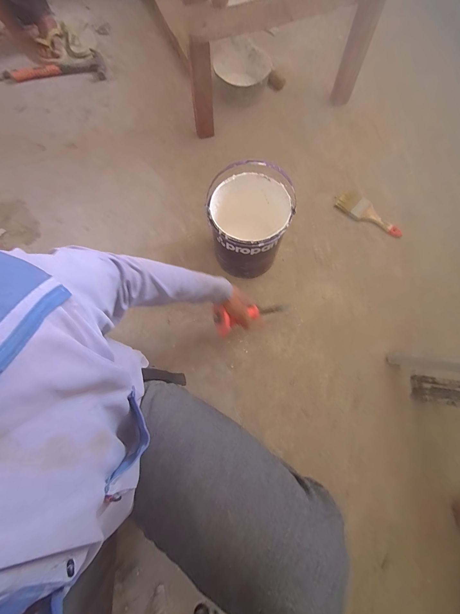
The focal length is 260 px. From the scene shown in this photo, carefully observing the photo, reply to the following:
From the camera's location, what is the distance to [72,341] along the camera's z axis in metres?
0.17

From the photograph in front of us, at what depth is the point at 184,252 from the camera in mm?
735

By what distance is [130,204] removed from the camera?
29.67 inches

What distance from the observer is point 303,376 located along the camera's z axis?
2.065 feet

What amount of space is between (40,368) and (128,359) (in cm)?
24.7

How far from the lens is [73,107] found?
34.49 inches

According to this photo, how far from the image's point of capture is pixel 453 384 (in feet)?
1.78

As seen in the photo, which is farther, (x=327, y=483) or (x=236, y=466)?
(x=327, y=483)

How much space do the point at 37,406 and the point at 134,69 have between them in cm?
127.1

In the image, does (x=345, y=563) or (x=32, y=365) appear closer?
(x=32, y=365)

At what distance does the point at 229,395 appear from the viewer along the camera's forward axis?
2.039 ft

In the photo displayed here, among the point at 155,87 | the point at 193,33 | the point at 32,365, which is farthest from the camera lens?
the point at 155,87

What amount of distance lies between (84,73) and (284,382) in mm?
1227

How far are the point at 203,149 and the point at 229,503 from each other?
3.051 feet

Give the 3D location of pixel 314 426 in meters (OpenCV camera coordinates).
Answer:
(0.199, 0.283, 0.607)

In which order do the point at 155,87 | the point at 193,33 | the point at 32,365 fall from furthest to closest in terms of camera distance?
the point at 155,87, the point at 193,33, the point at 32,365

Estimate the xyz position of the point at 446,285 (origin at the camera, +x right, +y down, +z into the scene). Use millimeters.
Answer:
(584, -57, 693)

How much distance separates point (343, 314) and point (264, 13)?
728 mm

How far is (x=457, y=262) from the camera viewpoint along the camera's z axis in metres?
0.70

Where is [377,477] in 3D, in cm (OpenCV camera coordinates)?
(33.2, 38.4, 57.7)

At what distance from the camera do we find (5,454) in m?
0.13

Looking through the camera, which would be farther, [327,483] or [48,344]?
[327,483]

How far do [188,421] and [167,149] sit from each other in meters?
0.85
